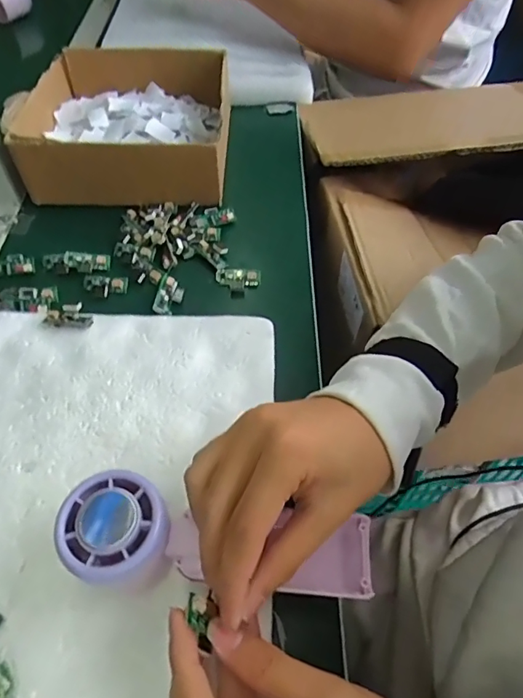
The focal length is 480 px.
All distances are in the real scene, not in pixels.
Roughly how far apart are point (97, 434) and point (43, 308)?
0.439ft

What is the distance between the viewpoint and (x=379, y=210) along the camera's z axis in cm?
51.5

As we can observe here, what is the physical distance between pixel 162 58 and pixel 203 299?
0.319 metres

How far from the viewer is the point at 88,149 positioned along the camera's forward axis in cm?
43.9

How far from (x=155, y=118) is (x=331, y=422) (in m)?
0.414

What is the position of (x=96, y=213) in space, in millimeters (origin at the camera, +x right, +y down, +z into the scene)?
(-168, -138, 486)

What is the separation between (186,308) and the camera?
1.344 ft

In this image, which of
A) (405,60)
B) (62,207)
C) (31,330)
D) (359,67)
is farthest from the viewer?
(405,60)

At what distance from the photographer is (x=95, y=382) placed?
361 millimetres

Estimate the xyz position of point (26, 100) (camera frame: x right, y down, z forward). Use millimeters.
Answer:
(-238, -252, 481)

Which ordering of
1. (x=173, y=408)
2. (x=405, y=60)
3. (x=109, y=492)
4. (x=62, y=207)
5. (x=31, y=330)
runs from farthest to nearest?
(x=405, y=60) > (x=62, y=207) > (x=31, y=330) > (x=173, y=408) > (x=109, y=492)

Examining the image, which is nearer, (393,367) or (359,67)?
(393,367)

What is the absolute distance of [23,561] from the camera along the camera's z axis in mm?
287

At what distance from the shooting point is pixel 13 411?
1.140ft

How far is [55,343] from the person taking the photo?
0.381 metres

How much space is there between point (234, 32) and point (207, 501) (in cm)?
68.5

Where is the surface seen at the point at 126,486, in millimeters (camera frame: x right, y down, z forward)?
(-73, 74, 260)

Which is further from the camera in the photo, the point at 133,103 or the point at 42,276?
the point at 133,103

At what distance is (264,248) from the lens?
1.626 ft

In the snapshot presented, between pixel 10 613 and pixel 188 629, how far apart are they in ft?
0.381

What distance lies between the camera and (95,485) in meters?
0.261

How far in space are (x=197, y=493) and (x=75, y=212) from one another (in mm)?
357

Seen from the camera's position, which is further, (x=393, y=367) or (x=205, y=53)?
(x=205, y=53)
